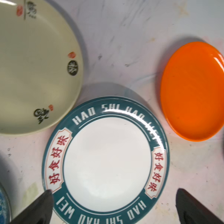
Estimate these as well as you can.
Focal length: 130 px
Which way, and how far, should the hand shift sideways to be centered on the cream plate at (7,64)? Left: 129 millimeters.
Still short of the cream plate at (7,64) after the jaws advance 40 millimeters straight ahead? Yes.
